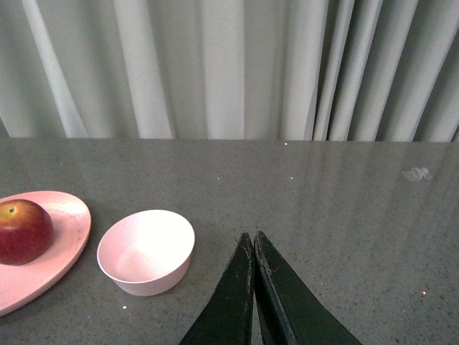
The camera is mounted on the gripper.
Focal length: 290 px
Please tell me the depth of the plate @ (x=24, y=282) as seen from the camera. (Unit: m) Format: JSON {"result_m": 0.35}
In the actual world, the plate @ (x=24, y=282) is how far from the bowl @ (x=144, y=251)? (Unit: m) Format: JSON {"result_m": 0.15}
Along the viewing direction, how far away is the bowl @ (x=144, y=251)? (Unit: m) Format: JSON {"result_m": 0.40}
